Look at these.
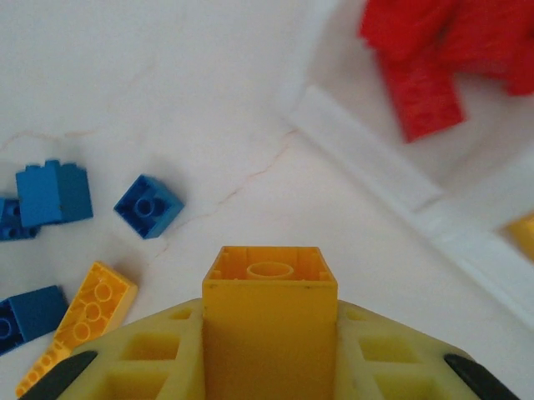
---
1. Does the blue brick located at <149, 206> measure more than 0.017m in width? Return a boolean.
True
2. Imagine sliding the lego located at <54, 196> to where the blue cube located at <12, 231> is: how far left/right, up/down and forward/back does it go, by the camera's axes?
Left 0.041m, down 0.025m and forward 0.016m
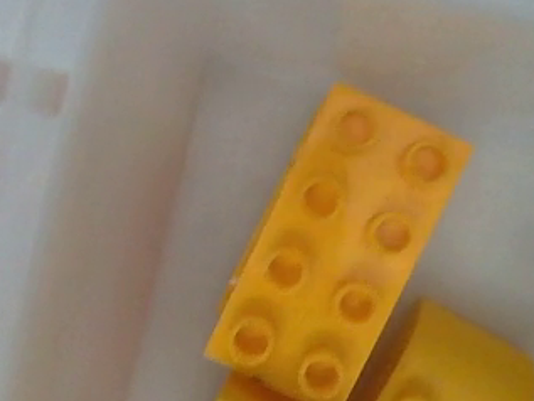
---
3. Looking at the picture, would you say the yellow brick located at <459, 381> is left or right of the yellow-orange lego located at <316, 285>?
Right
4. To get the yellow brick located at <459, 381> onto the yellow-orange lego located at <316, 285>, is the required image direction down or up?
Up
